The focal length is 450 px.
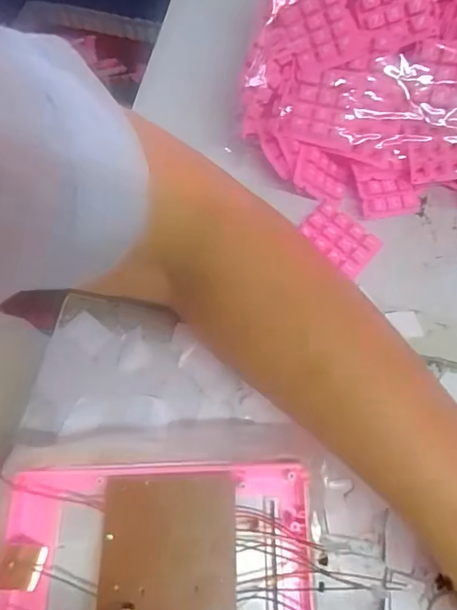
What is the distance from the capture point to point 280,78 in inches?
12.39

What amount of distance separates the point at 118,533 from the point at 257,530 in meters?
0.076

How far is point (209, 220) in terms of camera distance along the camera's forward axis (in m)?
0.192

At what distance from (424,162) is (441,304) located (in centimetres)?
10.9

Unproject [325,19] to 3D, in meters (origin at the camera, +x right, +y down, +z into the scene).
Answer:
(0.070, -0.207, 0.302)

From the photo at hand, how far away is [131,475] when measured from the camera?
0.904ft

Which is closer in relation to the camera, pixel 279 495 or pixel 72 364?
pixel 279 495

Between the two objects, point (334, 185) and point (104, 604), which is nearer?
point (104, 604)

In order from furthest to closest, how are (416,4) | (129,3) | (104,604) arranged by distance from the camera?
(129,3)
(416,4)
(104,604)

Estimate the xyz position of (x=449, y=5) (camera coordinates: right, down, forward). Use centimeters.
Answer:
(17.0, -23.0, 31.3)

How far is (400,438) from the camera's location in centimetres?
19.6

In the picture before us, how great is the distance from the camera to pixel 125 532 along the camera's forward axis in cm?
26.9

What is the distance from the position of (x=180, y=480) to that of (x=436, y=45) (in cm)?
33.3

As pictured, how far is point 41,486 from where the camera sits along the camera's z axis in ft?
0.894

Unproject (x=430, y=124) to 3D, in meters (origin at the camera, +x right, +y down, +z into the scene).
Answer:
(0.146, -0.130, 0.305)

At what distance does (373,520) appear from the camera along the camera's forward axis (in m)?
0.305

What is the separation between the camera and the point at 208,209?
0.630ft

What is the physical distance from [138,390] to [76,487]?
0.238 ft

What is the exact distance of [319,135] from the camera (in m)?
0.311

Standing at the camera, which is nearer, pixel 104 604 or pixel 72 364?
pixel 104 604

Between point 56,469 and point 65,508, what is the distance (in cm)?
2.5

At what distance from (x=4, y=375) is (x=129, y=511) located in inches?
7.00

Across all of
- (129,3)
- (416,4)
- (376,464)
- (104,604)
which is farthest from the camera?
(129,3)
